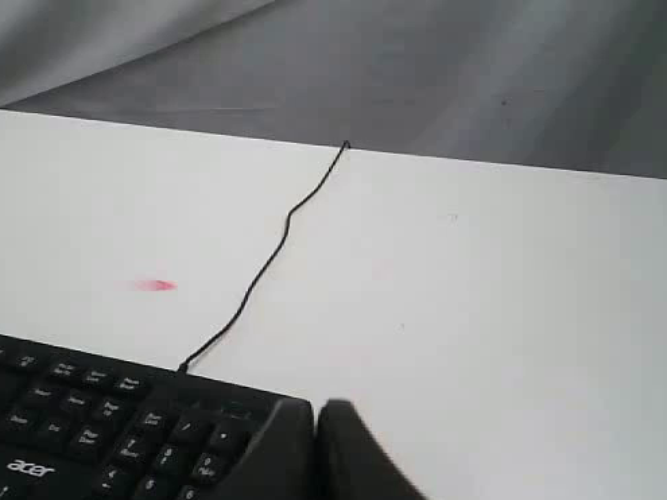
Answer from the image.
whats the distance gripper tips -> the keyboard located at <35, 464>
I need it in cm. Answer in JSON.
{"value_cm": 21.8}
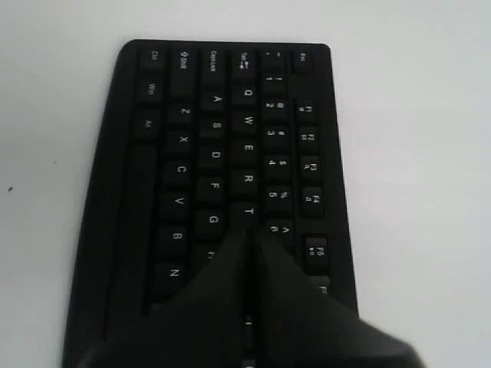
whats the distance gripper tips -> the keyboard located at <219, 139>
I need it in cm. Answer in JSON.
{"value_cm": 11.1}
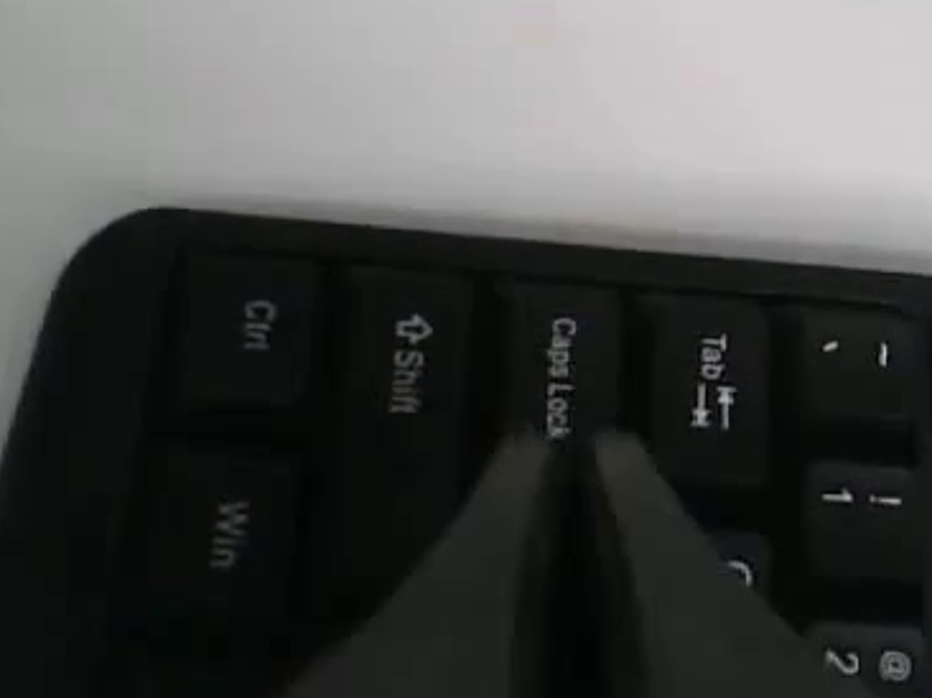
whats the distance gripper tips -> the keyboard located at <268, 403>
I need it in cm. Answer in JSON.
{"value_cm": 4.6}
